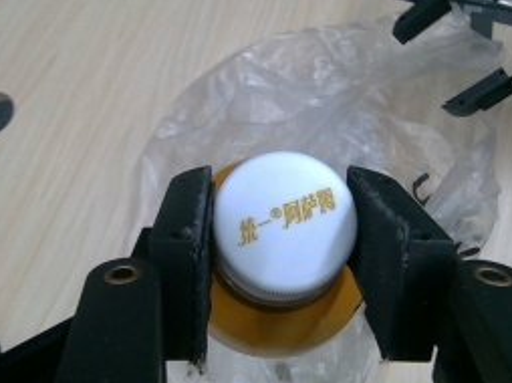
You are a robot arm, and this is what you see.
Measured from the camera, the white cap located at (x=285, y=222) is 9.0 centimetres away.
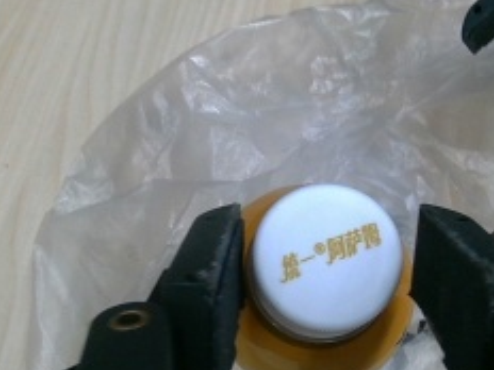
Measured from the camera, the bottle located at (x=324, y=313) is 8.5 centimetres away.
